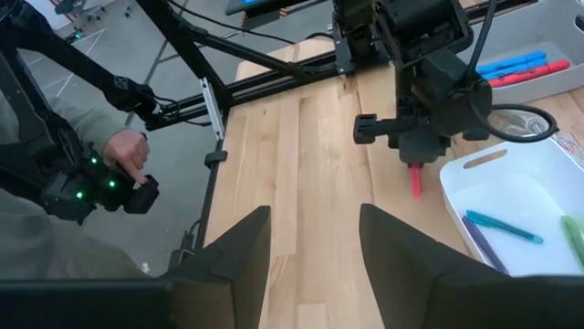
Is the spot at 420,67 at a shallower depth than the spot at 255,121?
(a) No
(b) Yes
b
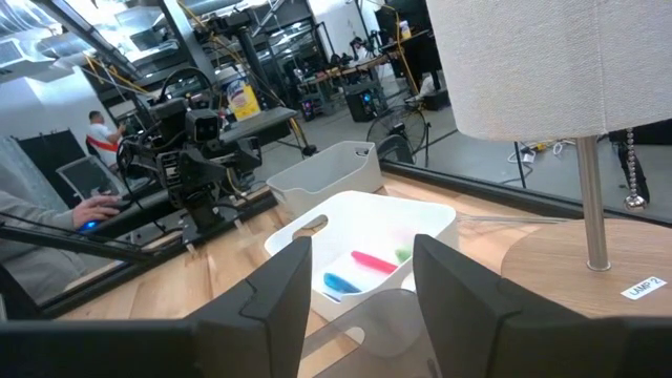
Is the spot at 544,274 at a shallower depth than the spot at 436,161?
(a) No
(b) Yes
b
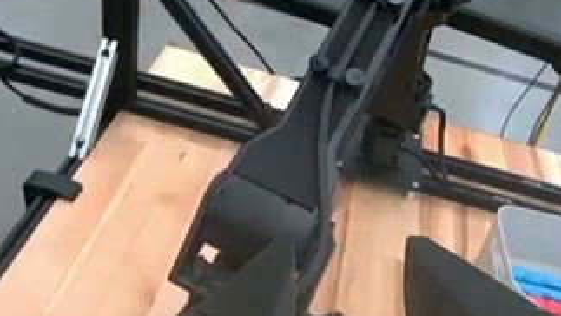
Is the spot at 178,108 at a shallower depth than the spot at 462,46?
(a) No
(b) Yes
b
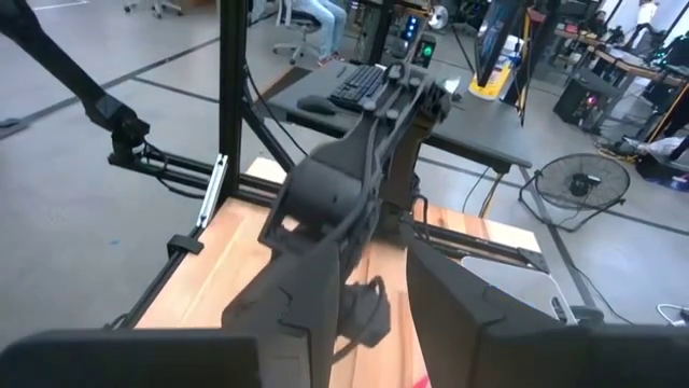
Is the spot at 111,279 at a shallower depth than the spot at 271,241?
(a) Yes
(b) No
b
